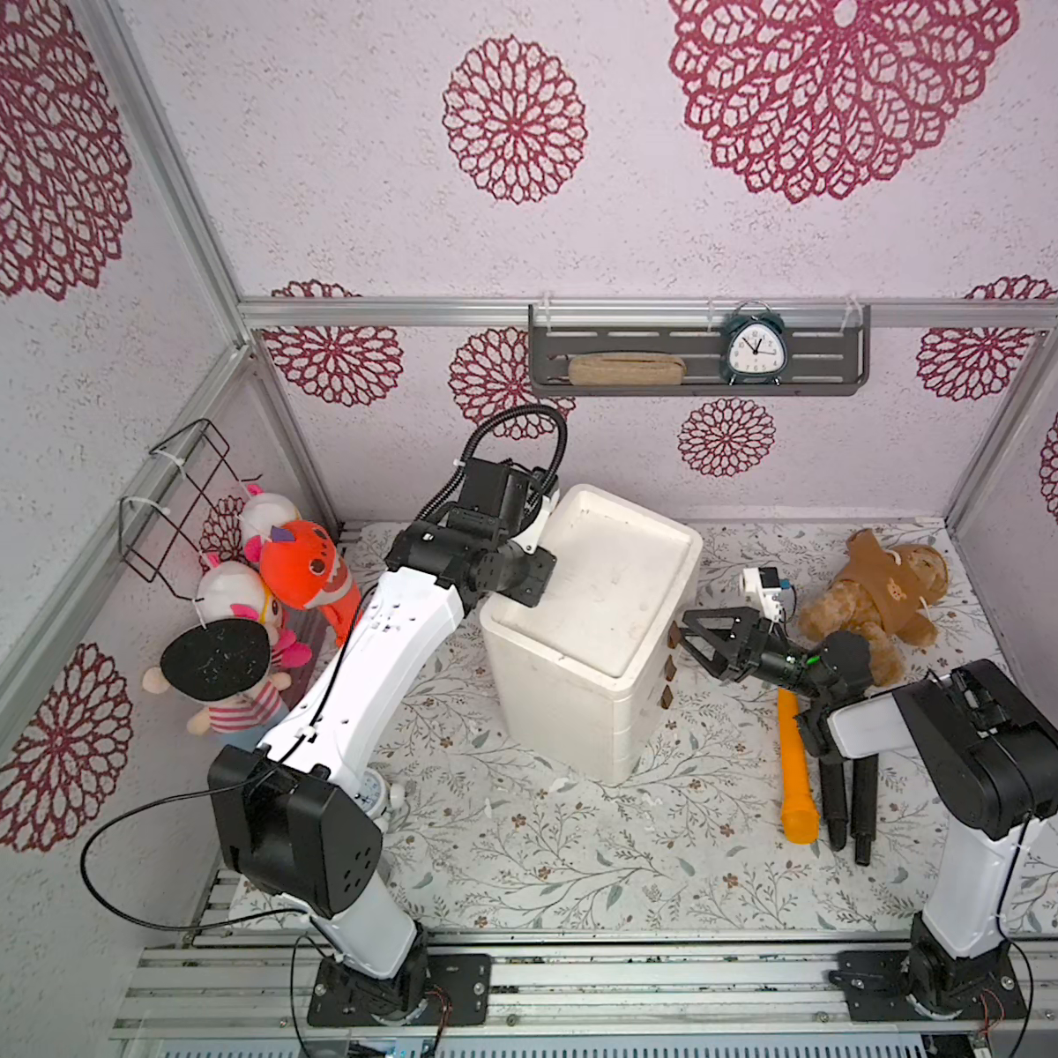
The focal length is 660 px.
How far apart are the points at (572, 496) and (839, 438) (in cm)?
53.9
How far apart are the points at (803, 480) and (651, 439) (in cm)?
30.4
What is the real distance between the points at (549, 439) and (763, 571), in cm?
48.9
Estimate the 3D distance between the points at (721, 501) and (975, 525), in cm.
47.7
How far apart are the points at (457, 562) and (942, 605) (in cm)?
89.6
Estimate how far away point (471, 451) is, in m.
0.625
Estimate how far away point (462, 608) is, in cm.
56.4
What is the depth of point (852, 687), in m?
0.721
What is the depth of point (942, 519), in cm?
127.7
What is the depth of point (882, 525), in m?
1.243
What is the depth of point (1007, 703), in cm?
55.8
